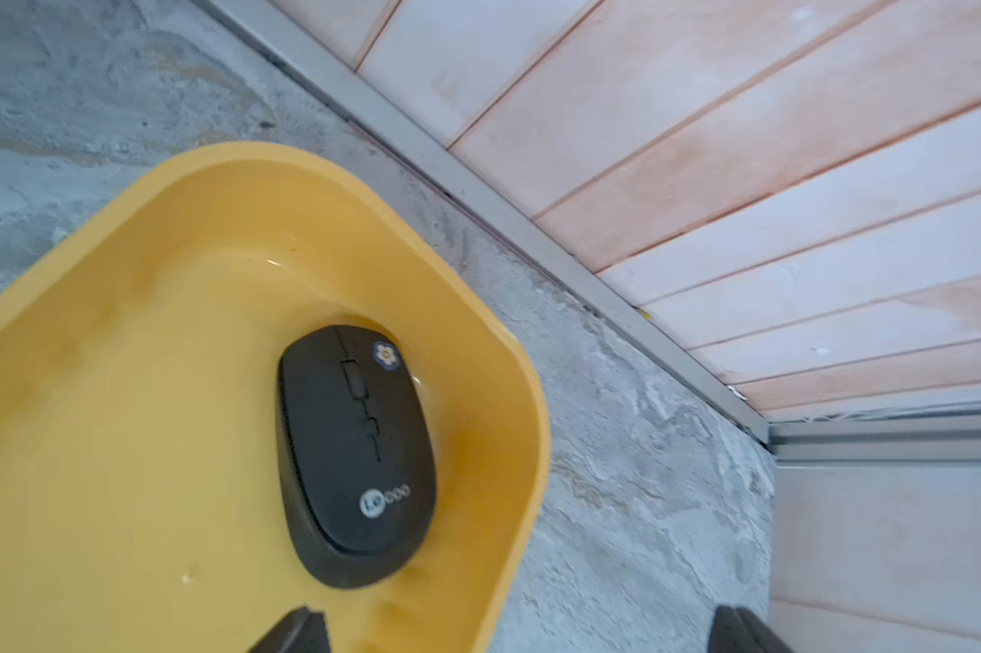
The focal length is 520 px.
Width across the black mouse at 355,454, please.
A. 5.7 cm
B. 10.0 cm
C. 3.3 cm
A
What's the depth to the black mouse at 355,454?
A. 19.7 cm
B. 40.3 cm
A
